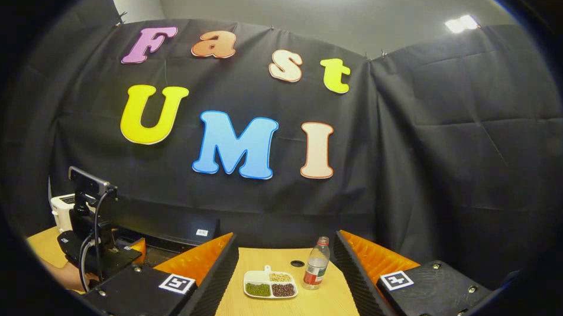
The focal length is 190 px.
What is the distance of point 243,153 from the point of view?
2.584 ft

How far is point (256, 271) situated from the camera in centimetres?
49.1

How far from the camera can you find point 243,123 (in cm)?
79.7

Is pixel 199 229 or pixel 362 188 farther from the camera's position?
pixel 362 188

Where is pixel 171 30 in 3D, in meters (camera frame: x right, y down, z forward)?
(-0.624, -0.813, 0.693)

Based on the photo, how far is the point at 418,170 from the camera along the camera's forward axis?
0.72 m

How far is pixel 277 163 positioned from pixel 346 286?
614 millimetres

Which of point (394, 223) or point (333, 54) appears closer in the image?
point (394, 223)

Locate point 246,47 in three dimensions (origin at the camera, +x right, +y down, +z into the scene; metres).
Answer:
(-0.186, -0.658, 0.832)

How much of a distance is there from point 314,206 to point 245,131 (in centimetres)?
48.9

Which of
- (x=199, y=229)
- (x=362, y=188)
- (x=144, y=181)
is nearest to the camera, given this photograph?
(x=199, y=229)

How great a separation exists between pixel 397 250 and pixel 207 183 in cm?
92.6

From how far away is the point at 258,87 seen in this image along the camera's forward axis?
0.83 meters

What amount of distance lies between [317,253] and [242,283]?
247 millimetres

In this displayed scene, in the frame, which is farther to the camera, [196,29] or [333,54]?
[333,54]

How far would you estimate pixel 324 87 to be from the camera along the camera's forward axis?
93.3cm

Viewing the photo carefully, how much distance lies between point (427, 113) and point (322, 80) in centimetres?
58.9

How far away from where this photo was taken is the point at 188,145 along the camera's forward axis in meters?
0.73

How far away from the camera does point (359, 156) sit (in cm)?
91.7

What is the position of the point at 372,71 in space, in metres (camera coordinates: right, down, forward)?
(0.611, -0.659, 1.056)

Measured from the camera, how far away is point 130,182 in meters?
0.65

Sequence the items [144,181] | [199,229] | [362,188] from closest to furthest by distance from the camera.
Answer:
[199,229]
[144,181]
[362,188]

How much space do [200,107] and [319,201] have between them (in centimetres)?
71.5
